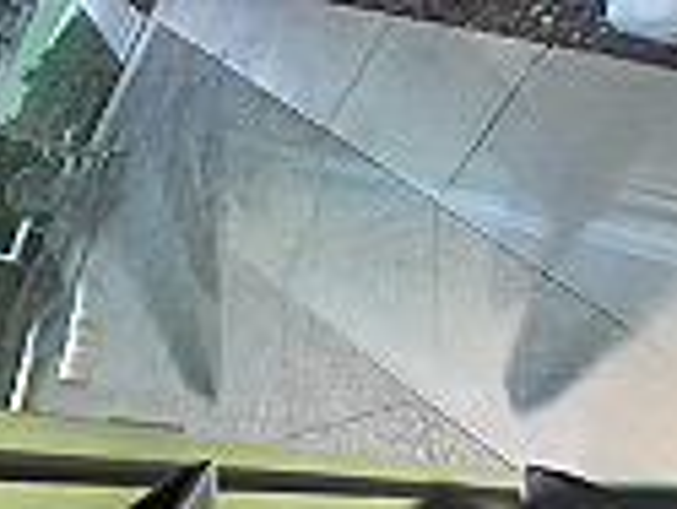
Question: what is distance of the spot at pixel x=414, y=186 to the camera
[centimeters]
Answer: ~135.8 centimeters.

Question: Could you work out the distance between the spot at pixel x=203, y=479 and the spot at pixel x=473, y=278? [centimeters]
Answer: ~105.4 centimeters.

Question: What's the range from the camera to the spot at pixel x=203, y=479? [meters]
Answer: ~0.146 meters.

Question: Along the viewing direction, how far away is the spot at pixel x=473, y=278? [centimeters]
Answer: ~114.1 centimeters.

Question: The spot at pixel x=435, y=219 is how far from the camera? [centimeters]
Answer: ~127.2 centimeters.

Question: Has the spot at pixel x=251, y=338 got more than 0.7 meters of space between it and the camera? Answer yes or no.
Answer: Yes.

